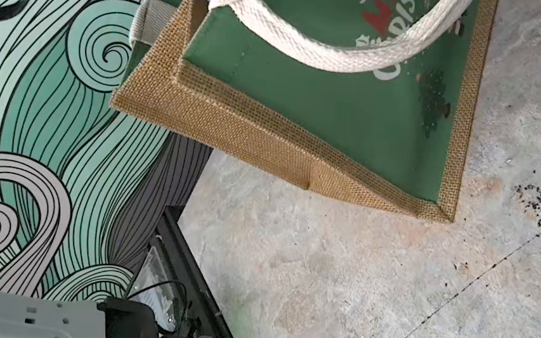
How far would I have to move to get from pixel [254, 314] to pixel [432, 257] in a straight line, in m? 0.228 m.
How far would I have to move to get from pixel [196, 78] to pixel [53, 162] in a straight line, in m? 0.526 m.
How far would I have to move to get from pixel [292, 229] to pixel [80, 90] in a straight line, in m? 0.383 m.
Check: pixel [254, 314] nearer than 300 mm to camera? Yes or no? No.
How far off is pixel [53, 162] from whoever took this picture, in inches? 26.0 in.
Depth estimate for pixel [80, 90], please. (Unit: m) 0.638 m.
